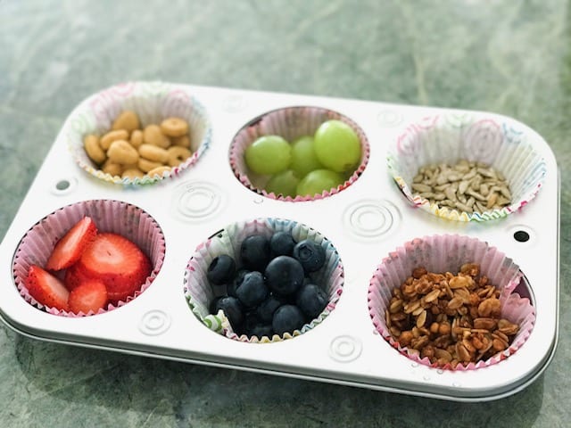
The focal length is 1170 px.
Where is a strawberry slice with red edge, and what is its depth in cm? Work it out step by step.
Location: (115, 265)
Opposite edges: (88, 246), (142, 283)
Size in pixels = sqrt((142 - 88)**2 + (283 - 246)**2) = 65 px
Actual size ~ 3.0 cm
Distance = focal length * actual size / size in pixels = 1170 * 3.0 / 65 = 54.0 cm
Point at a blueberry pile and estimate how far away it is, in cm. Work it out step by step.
Location: (269, 284)
Opposite edges: (211, 302), (324, 263)
Size in pixels = sqrt((324 - 211)**2 + (302 - 263)**2) = 120 px
Actual size ~ 5.2 cm
Distance = focal length * actual size / size in pixels = 1170 * 5.2 / 120 = 50.7 cm
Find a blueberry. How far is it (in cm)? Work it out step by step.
Location: (284, 275)
Opposite edges: (278, 256), (289, 293)
Size in pixels = sqrt((289 - 278)**2 + (293 - 256)**2) = 39 px
Actual size ~ 1.7 cm
Distance = focal length * actual size / size in pixels = 1170 * 1.7 / 39 = 51.0 cm
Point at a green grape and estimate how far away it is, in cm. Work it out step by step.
Location: (337, 146)
Opposite edges: (324, 122), (350, 170)
Size in pixels = sqrt((350 - 324)**2 + (170 - 122)**2) = 55 px
Actual size ~ 2.6 cm
Distance = focal length * actual size / size in pixels = 1170 * 2.6 / 55 = 55.3 cm
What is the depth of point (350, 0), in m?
0.71
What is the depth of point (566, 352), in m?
0.52
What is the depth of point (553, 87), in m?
0.64
